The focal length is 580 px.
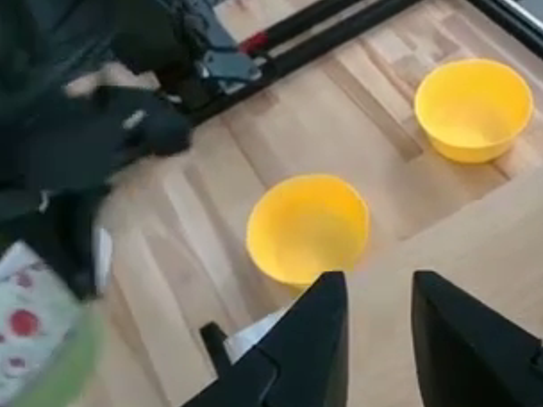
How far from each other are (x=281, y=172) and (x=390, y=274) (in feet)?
0.914

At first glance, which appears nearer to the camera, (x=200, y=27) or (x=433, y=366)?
(x=433, y=366)

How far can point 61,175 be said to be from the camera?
1.065ft

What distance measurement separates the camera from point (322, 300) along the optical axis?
3.68 inches

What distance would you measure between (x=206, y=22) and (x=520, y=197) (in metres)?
0.521

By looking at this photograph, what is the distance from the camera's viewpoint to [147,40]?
0.618 meters

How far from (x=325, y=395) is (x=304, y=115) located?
64.4 centimetres

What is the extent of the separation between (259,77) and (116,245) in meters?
0.260

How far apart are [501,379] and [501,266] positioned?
34.1cm

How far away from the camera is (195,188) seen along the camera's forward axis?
677mm

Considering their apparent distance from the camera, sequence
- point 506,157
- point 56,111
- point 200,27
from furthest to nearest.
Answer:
1. point 200,27
2. point 506,157
3. point 56,111

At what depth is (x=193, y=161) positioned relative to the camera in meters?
0.699

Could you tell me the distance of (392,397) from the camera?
35.8 centimetres

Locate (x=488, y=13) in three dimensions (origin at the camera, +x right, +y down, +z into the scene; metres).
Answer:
(0.273, -0.239, 0.704)

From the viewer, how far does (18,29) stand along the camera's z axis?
32.3 centimetres

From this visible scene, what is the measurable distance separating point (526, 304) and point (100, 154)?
0.901 feet

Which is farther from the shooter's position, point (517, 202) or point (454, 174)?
point (454, 174)

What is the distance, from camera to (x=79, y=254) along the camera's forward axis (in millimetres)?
366

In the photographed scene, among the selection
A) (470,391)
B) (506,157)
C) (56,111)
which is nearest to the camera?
(470,391)

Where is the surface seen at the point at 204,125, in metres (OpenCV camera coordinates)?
(-0.079, -0.095, 0.726)

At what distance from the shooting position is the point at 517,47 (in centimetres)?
66.6

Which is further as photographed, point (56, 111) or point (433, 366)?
point (56, 111)

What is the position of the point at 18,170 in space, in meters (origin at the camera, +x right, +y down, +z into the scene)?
(-0.132, -0.017, 0.322)
